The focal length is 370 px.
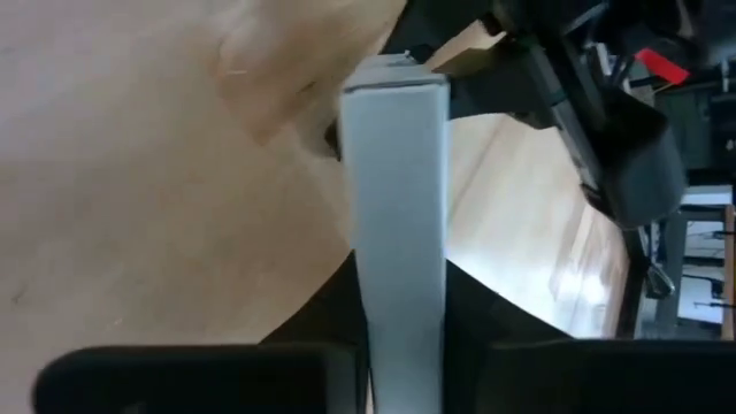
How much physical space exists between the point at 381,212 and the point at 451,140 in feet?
0.502

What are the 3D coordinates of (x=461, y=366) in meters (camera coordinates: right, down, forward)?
(0.018, 0.031, 0.072)

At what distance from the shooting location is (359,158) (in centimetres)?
6.0

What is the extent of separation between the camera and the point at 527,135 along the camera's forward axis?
0.273 metres

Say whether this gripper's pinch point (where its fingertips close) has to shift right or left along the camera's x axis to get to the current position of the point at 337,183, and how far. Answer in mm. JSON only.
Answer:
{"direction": "left", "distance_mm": 22}

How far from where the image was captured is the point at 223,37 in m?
0.120

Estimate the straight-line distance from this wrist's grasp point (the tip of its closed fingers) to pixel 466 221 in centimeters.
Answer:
11.5

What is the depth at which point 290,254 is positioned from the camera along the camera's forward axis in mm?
136

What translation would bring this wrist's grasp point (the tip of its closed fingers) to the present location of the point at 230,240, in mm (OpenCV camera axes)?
(-54, -6, 12)

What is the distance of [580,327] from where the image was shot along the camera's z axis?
13.50 inches

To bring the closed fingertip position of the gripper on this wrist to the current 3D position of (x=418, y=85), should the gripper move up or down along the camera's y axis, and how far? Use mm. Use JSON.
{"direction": "up", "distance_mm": 36}

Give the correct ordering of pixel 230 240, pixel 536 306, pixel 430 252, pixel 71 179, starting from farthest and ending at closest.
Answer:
pixel 536 306 > pixel 230 240 > pixel 71 179 > pixel 430 252

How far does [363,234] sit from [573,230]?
1.075 feet

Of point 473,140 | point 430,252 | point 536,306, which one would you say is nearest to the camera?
point 430,252

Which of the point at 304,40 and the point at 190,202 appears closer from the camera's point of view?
the point at 190,202

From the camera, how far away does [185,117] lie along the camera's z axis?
0.112 m

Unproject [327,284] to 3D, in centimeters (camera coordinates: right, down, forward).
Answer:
(-0.9, 1.8, 8.2)

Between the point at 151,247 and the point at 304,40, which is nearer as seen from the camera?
the point at 151,247

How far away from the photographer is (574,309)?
33.4 centimetres

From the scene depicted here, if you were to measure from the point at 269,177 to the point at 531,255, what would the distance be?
21.5 cm

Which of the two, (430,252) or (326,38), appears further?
(326,38)

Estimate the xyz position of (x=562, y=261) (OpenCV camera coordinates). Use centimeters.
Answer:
(16.5, 4.9, 31.6)

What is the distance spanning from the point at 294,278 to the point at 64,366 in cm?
10.5

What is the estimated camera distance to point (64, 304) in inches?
3.62

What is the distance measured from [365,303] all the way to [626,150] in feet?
0.394

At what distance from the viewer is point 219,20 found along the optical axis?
0.390 feet
